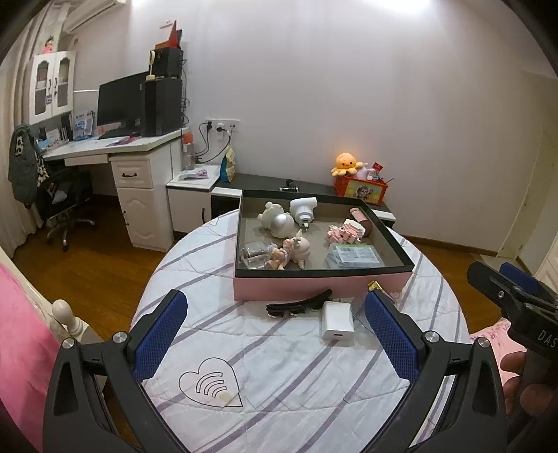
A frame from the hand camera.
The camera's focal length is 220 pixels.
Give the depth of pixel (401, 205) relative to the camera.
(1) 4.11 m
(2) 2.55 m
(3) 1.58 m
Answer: 3
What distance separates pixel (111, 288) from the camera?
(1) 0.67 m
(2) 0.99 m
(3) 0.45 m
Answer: 2
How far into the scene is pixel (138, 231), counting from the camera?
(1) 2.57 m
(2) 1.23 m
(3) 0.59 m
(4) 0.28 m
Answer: 2
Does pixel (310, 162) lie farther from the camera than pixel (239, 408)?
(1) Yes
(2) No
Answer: 1
